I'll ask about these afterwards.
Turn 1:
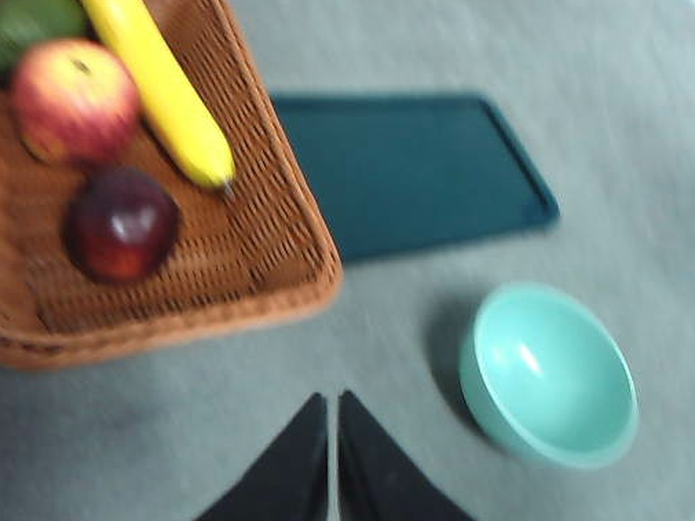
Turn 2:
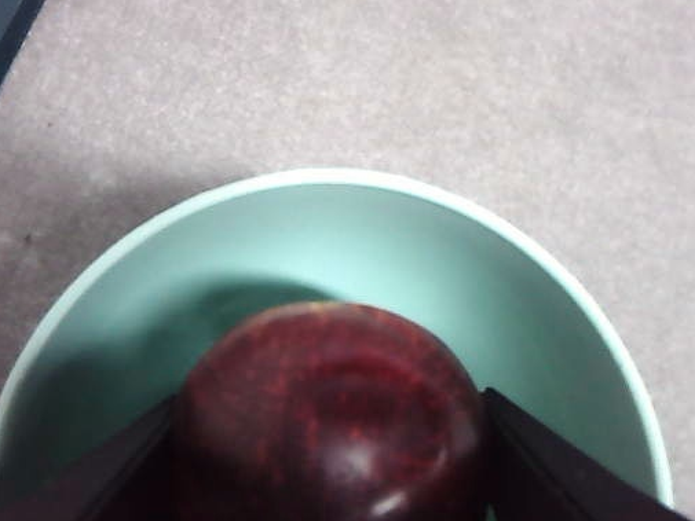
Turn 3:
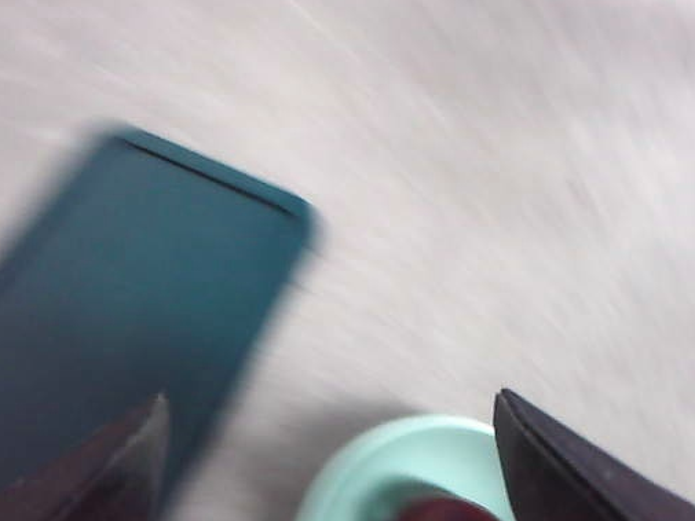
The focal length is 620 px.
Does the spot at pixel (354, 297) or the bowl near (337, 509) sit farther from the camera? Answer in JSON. {"value": "spot at pixel (354, 297)"}
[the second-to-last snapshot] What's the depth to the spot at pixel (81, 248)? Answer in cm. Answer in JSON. {"value_cm": 17.4}
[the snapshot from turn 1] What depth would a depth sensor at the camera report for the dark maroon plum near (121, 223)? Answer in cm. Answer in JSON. {"value_cm": 32.4}
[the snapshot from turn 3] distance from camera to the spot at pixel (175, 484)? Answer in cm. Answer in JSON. {"value_cm": 29.8}
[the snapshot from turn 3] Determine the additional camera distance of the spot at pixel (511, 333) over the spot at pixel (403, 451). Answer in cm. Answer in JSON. {"value_cm": 6.5}
